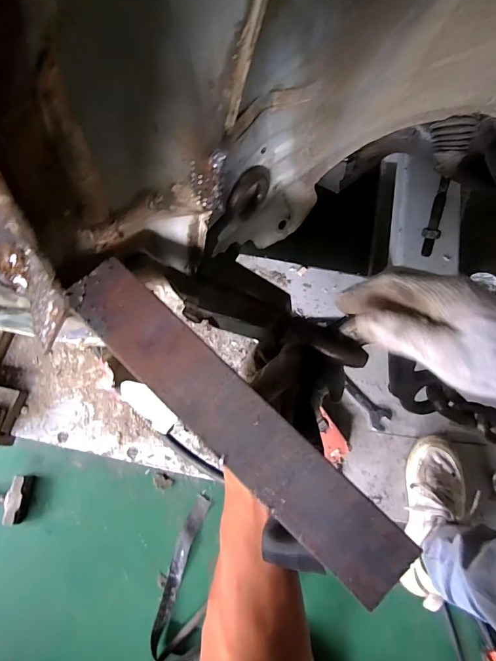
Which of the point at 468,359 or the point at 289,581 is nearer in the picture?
the point at 468,359

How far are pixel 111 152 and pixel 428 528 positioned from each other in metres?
0.713

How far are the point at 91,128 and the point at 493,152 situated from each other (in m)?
0.581

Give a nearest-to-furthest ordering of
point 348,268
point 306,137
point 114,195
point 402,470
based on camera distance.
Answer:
point 114,195, point 306,137, point 402,470, point 348,268

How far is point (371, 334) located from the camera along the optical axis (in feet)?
0.878

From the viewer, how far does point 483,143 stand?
531 mm

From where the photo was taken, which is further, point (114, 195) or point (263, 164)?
point (263, 164)

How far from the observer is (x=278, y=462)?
24.2 cm

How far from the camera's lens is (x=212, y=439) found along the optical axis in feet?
0.805

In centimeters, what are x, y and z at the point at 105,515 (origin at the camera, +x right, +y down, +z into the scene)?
(-45.3, 59.0, 128.1)

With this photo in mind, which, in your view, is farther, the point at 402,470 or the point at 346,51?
the point at 402,470

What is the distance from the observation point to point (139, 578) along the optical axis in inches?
47.89

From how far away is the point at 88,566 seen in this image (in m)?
1.265

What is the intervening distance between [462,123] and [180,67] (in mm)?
463

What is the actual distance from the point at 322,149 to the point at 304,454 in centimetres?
35.9

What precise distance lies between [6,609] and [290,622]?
4.451 ft

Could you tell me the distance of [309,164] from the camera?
451mm

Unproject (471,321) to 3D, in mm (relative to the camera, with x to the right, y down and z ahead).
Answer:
(148, -7, 241)

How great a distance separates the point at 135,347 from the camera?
0.260m

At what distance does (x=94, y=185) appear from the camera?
0.197 metres

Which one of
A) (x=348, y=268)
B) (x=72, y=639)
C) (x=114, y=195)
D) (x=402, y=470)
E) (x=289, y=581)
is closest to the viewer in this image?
(x=114, y=195)

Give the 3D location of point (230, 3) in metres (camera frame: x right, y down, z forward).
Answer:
(-0.007, -0.135, 0.147)

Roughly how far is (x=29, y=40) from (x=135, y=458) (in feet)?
2.537
